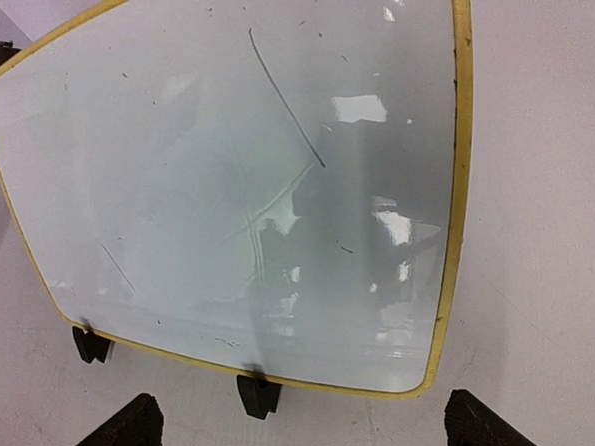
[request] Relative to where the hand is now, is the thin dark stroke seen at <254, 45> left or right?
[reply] Left, as far as I can tell.
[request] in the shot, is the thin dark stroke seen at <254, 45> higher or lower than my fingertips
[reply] In the shot, the thin dark stroke seen at <254, 45> appears higher than the fingertips.
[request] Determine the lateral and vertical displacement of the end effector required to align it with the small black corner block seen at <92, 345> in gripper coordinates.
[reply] Move the gripper 17.3 centimeters left and 9.3 centimeters down.
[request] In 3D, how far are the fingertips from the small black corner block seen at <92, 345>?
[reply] Around 22.5 centimeters, I'd say.
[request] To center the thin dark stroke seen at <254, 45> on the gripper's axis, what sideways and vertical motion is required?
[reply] In gripper coordinates, pointing the fingers straight at the thin dark stroke seen at <254, 45> calls for a shift of 1.9 centimeters left and 10.1 centimeters up.
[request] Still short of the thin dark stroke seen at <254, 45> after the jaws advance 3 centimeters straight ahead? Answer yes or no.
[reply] yes
